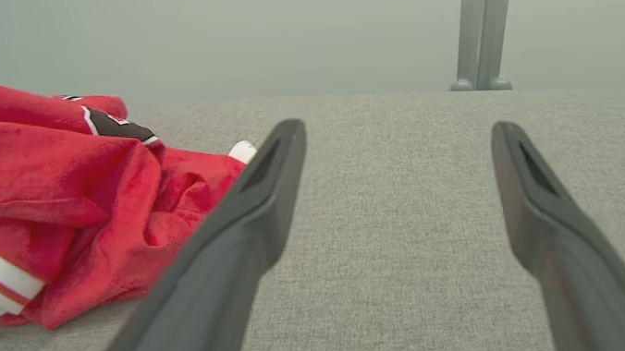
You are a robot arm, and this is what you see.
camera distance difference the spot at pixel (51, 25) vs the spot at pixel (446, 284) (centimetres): 50.7
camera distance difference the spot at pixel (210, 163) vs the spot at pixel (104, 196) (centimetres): 5.0
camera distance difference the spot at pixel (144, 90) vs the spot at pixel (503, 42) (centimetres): 11.0
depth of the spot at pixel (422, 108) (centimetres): 41.2
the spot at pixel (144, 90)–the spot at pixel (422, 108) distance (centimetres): 56.1
